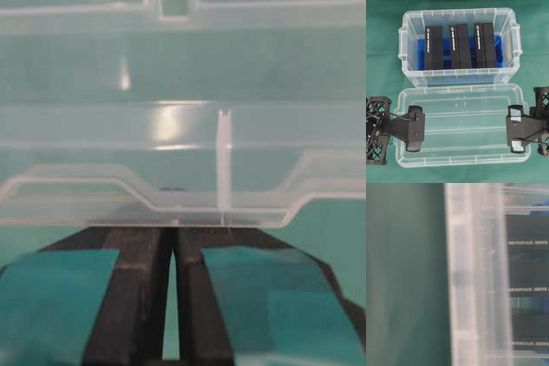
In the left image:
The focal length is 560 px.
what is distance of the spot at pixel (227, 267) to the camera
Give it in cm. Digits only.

8.7

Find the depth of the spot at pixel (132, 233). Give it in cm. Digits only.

10.5

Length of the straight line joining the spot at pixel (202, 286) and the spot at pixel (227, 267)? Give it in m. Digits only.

0.006

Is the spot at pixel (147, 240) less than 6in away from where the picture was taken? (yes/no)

Yes

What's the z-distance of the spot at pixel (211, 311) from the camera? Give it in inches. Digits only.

3.0

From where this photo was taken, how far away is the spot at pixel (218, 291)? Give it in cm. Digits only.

8.1

